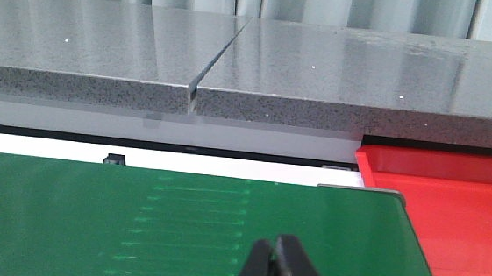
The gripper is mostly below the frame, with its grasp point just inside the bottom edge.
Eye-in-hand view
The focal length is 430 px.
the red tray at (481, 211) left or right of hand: Right.
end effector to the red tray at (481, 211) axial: 13.4in.
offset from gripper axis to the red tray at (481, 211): 9.4in to the right, 6.5in down.
